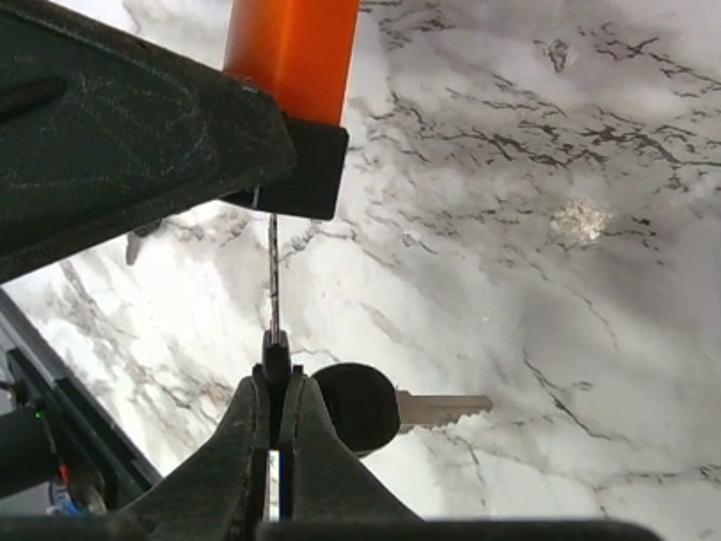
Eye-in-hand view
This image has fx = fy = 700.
(1) What's the depth of the surface at (579, 27) in this frame, in centimeters?
Solution: 16 cm
(2) The surface at (160, 233) or the surface at (158, 128): which one is farther away from the camera?
Solution: The surface at (160, 233)
(3) From this vantage point, how far off is the surface at (109, 91), in centimeters?
Solution: 10 cm
(4) Give me the depth of the surface at (254, 321). (in centimeters)
Solution: 29 cm
(5) Of the two, the surface at (22, 426) and the surface at (572, 396), which one is farther back?
Solution: The surface at (22, 426)
